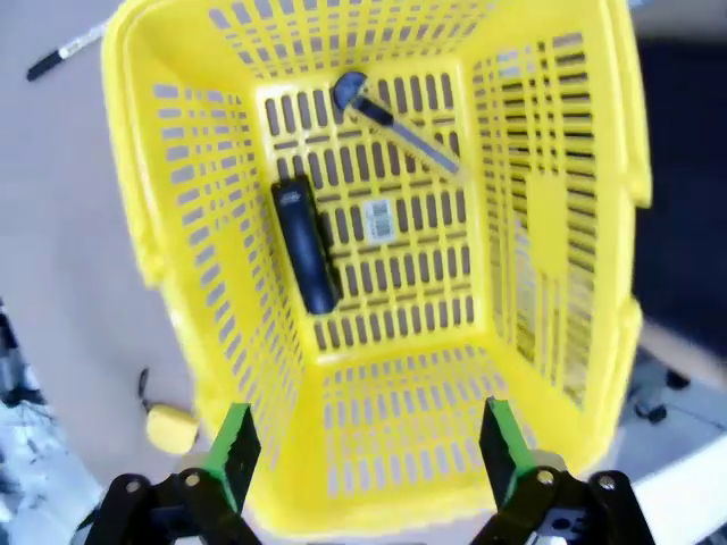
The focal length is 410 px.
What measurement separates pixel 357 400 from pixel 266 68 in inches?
11.27

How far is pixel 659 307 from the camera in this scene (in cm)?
35.7

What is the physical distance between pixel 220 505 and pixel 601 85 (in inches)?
9.69

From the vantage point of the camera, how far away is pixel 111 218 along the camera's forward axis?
34.8 centimetres

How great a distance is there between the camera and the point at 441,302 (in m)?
0.400

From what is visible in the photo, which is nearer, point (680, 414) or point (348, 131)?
point (348, 131)

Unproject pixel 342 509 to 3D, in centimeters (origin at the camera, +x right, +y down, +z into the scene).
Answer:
(-1.5, 15.9, 26.0)

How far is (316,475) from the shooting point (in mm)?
290

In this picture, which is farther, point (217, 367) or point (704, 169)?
point (704, 169)

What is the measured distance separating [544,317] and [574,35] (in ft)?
0.668

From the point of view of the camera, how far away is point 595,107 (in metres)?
0.188

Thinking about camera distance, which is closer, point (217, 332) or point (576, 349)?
point (217, 332)

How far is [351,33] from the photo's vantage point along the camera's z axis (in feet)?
0.772

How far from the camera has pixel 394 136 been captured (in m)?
0.333

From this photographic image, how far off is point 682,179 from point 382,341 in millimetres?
331

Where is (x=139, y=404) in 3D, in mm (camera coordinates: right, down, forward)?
(-265, 144, 423)

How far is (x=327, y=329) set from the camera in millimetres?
399
